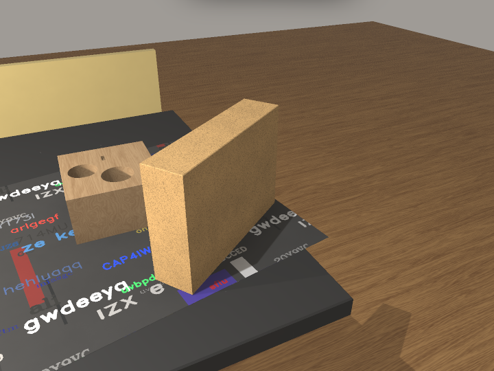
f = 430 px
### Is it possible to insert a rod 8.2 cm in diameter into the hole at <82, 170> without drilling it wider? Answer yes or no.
No

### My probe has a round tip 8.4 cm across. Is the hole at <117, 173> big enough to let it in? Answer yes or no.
No

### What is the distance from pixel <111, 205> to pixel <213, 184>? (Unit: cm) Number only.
17.6

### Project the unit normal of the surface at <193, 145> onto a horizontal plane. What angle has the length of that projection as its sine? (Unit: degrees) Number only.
0

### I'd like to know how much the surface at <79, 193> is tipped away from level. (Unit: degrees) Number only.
0

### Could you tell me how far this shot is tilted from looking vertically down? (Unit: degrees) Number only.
59

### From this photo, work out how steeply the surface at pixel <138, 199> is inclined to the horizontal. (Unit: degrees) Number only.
90

